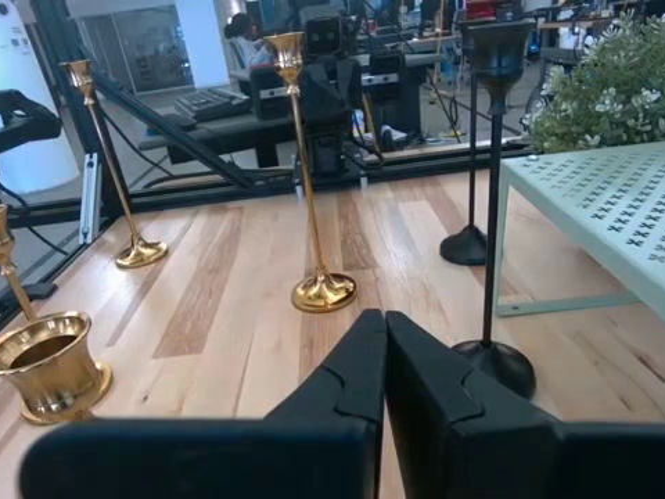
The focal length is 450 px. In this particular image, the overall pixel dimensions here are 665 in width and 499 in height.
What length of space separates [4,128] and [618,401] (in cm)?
90.1

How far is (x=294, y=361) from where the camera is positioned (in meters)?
0.368

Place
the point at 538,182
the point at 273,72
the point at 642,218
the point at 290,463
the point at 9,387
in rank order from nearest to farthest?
the point at 290,463, the point at 642,218, the point at 538,182, the point at 9,387, the point at 273,72

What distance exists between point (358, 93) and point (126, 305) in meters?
0.356

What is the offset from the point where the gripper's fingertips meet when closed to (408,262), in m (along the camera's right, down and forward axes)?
(0.070, -0.005, 0.384)

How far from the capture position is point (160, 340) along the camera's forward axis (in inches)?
16.47

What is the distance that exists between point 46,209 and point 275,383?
25.41 inches

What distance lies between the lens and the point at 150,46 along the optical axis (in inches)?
162.33

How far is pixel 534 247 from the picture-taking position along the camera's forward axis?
484 mm

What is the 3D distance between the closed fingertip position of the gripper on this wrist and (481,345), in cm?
23.5

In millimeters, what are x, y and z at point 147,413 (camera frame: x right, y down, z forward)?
(-137, 121, 334)

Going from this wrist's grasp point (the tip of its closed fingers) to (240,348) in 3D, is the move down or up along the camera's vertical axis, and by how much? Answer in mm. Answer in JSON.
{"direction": "down", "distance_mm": 67}

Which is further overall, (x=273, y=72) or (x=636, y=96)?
(x=273, y=72)

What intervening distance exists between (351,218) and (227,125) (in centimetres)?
55.2

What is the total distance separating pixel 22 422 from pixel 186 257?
268mm

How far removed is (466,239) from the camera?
488 mm

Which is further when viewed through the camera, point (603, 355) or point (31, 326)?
point (31, 326)

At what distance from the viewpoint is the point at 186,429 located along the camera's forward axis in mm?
36

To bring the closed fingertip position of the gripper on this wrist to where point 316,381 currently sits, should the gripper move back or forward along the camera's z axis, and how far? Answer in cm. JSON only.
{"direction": "back", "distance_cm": 3.9}

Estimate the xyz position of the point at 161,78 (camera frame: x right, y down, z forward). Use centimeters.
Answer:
(-159.2, -159.4, 422.8)

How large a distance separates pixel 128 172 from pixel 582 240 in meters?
0.752

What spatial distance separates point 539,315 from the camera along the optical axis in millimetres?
378

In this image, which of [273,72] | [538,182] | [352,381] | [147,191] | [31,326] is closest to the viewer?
[352,381]

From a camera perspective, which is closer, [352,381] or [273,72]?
[352,381]

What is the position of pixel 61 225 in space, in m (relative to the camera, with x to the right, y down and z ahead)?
(-0.455, -0.041, 0.763)

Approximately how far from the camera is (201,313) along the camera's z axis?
0.452 m

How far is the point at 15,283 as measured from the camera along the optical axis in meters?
0.325
